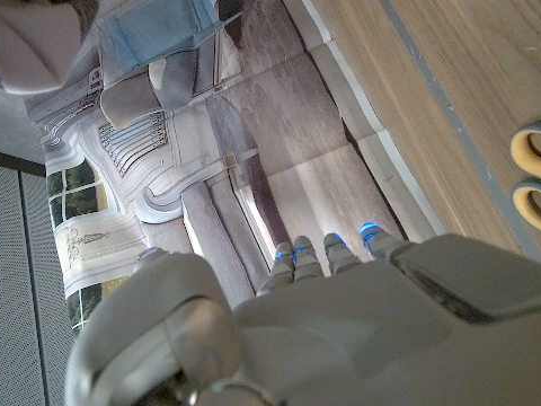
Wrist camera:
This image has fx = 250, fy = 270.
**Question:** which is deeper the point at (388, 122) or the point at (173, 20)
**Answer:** The point at (173, 20)

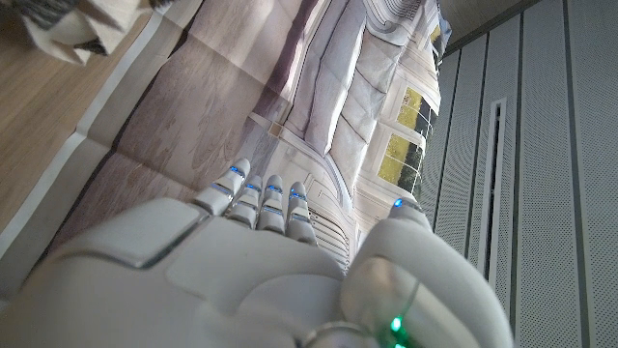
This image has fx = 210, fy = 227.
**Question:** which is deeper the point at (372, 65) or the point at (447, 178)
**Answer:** The point at (447, 178)

